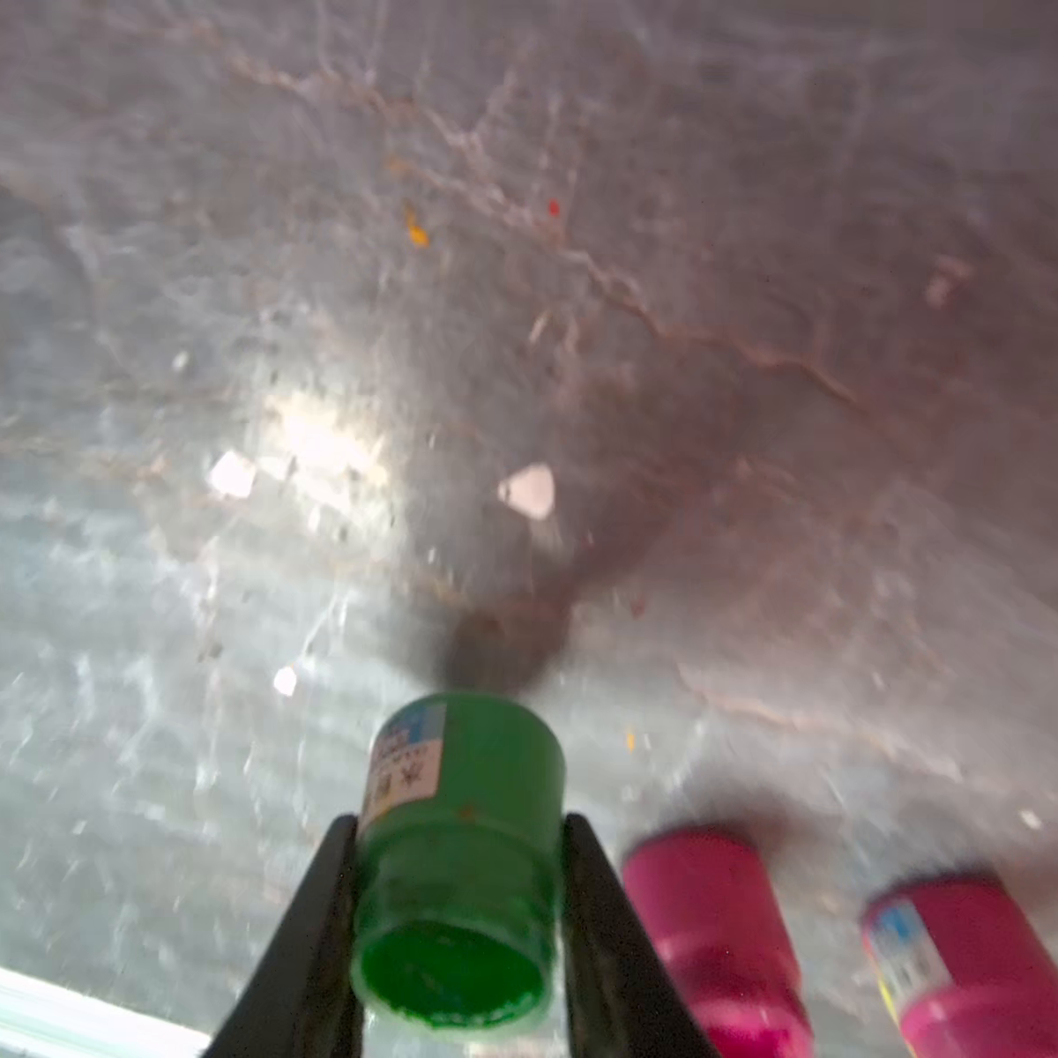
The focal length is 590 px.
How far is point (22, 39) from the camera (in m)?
0.071
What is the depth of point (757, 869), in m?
0.129
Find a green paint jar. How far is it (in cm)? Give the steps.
Location: (460, 872)
Endpoints: (358, 858), (560, 870)
Size in the image = √((560 − 358)² + (870 − 858)²) = 202 px
Physical size ≈ 2.7 cm
Depth = focal length × physical size / size in the image = 590 × 2.7 / 202 = 7.9 cm
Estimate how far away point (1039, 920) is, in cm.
13.8
